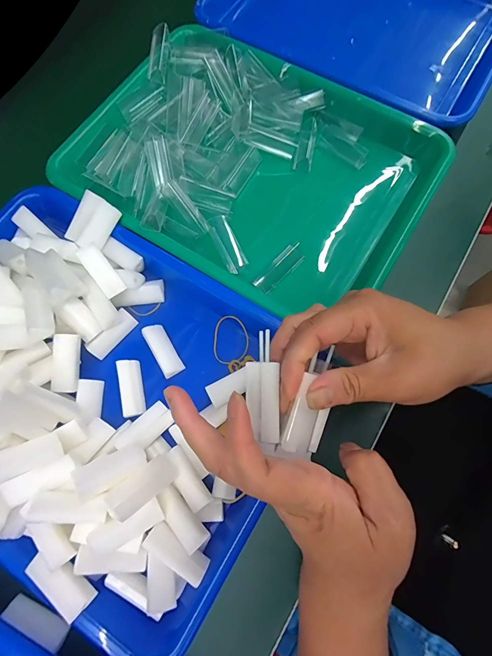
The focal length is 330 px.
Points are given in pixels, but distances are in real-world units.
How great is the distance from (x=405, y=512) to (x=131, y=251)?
10.79 inches

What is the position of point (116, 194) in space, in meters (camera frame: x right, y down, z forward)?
(-0.128, -0.131, 0.325)

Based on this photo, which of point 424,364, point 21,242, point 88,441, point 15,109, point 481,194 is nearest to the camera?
point 424,364

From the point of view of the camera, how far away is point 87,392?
270 millimetres

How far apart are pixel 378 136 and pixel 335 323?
0.879 feet

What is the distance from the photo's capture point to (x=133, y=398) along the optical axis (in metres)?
0.271

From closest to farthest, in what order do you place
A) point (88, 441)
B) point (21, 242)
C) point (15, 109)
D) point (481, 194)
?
1. point (88, 441)
2. point (21, 242)
3. point (481, 194)
4. point (15, 109)

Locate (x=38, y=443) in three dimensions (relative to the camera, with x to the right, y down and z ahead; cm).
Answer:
(-14.3, 8.0, 22.8)

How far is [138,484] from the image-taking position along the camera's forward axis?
22.2 centimetres

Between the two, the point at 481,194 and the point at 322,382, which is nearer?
the point at 322,382

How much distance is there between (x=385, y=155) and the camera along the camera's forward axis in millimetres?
343

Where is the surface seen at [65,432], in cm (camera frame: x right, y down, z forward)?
(-13.0, 7.5, 23.9)

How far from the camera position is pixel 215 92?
343 mm

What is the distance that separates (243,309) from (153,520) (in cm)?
16.8

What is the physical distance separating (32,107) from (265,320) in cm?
191.5

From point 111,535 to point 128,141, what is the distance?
1.140ft

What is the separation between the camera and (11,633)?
21.2cm

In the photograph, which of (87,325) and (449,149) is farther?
(449,149)

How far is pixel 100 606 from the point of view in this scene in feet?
0.730

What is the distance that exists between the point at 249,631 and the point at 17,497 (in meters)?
0.196

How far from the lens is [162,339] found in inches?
11.32

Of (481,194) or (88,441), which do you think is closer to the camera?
(88,441)

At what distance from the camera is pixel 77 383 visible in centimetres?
26.6
